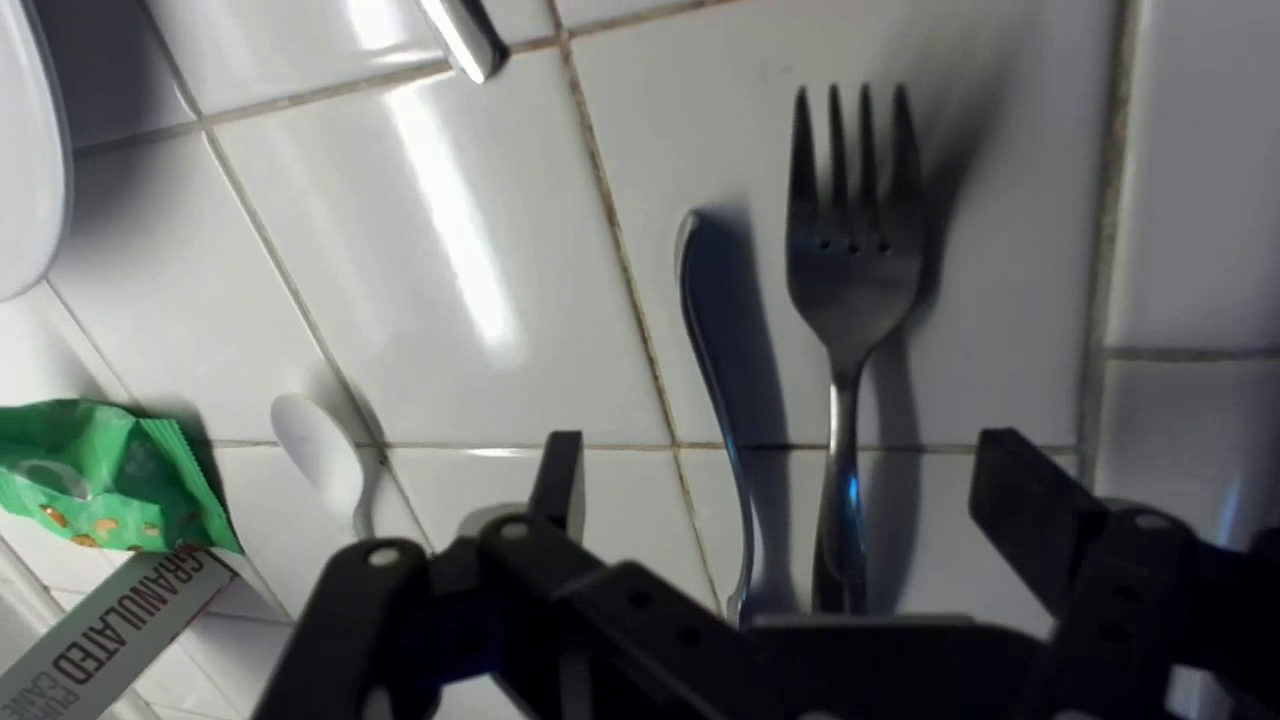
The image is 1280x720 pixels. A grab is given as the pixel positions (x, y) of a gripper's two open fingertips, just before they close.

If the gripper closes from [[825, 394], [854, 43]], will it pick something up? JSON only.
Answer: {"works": false, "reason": "slips"}

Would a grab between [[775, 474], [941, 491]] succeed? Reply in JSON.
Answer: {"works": false, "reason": "off_balance"}

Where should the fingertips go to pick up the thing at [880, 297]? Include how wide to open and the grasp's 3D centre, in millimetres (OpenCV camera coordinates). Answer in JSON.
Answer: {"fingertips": [[723, 351], [1021, 340]], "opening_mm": 66, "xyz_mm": [50, -4, 170]}

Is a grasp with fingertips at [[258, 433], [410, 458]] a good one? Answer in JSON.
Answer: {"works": true}

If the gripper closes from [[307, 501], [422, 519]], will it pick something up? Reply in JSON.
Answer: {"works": false, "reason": "slips"}

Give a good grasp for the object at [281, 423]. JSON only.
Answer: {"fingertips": [[251, 432], [420, 466]]}

